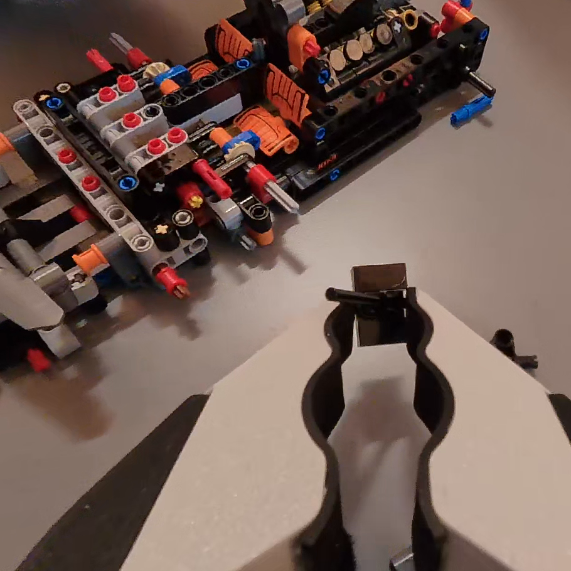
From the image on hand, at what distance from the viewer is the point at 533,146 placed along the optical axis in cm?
22.3

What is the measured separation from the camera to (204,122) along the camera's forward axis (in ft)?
0.710

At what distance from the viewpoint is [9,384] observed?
0.193 meters

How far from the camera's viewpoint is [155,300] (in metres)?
0.204

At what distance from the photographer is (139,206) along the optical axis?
7.55 inches

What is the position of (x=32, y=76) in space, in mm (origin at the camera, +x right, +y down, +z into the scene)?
(-111, -93, 275)

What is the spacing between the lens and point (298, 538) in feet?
0.215

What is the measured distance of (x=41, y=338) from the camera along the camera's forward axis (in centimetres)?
19.8

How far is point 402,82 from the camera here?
22.0cm

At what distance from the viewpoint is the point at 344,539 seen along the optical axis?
0.492 ft
